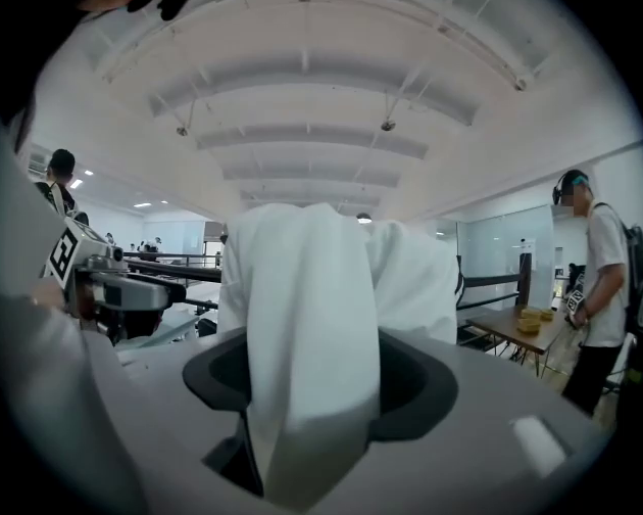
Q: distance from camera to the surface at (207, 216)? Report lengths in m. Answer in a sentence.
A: In camera coordinates, the surface at (207, 216) has a depth of 4.08 m.
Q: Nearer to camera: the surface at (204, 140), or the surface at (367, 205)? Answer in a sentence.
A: Of the surface at (204, 140) and the surface at (367, 205), the shallower in depth is the surface at (204, 140).
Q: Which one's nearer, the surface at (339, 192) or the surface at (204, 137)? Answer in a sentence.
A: Checking the surface at (339, 192) against the surface at (204, 137), the one with less depth is the surface at (204, 137).
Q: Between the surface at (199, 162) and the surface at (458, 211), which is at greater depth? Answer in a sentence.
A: Of the surface at (199, 162) and the surface at (458, 211), the one farther from the camera is the surface at (199, 162).
